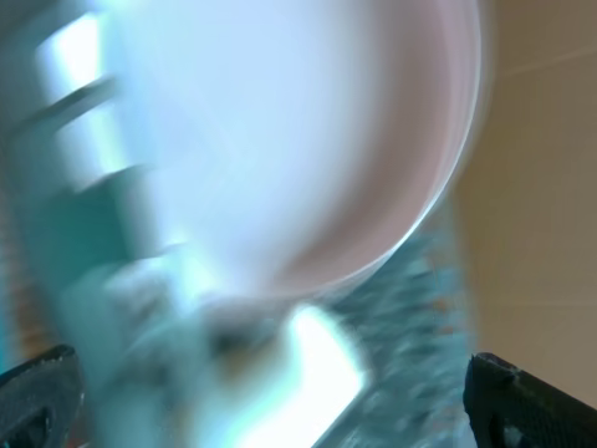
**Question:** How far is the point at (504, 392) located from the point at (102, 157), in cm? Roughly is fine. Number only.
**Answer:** 15

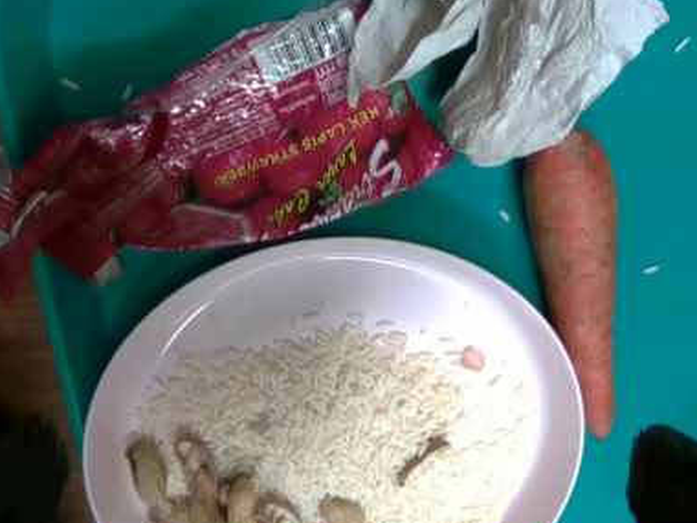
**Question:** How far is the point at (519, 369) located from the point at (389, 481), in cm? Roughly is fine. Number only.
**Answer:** 7

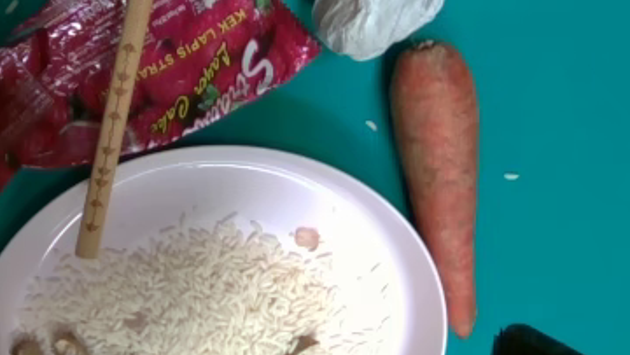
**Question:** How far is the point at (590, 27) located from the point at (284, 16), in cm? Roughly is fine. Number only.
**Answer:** 12

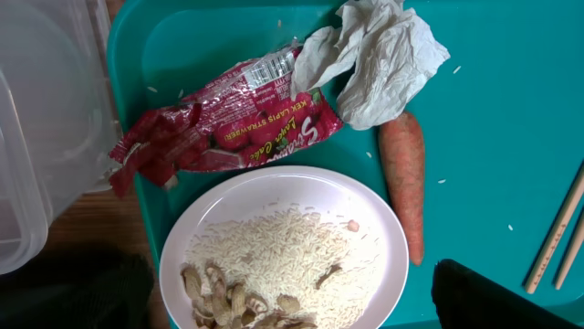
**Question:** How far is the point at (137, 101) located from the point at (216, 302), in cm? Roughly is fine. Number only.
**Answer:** 16

